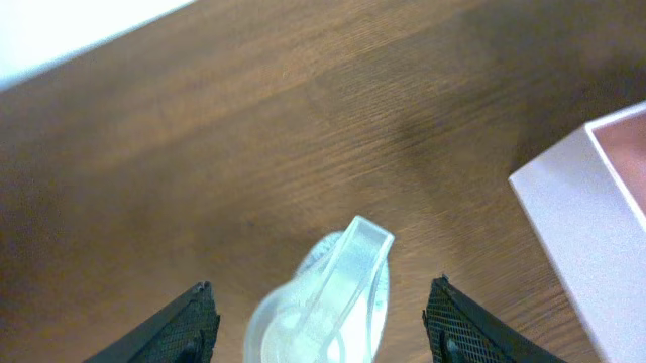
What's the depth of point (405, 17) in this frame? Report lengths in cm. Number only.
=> 30.5
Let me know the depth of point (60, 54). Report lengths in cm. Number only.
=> 35.5
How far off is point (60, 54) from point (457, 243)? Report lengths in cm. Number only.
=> 44.5
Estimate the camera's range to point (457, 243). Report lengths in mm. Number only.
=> 244
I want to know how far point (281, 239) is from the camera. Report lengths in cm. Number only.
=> 26.6
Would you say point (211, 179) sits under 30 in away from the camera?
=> yep
